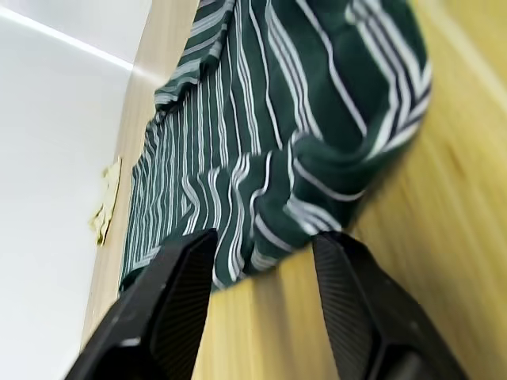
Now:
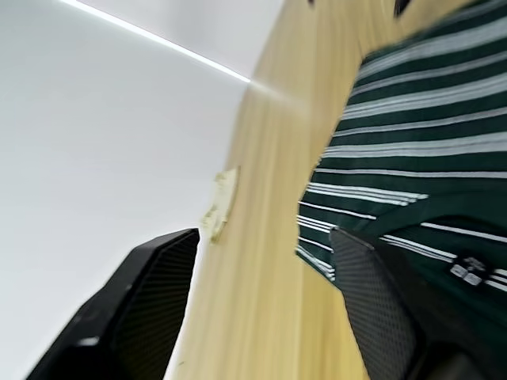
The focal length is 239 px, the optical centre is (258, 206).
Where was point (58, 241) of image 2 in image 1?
out of view
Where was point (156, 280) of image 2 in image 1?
on the gripper
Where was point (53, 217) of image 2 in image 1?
out of view
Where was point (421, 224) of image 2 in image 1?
moved
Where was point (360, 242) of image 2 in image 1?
on the gripper
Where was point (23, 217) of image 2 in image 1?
out of view
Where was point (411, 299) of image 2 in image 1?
on the gripper
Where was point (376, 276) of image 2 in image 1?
on the gripper
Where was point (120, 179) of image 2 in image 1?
out of view
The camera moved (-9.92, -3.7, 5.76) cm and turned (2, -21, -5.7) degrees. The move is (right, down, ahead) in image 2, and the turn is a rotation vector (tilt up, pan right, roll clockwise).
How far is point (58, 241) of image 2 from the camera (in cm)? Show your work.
Same point in image 1: out of view, so can't triangulate
Depth ≈ 55.0 cm
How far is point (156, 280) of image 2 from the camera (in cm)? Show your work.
Same point in image 1: it moves with the camera, so can't triangulate
Depth ≈ 6.6 cm
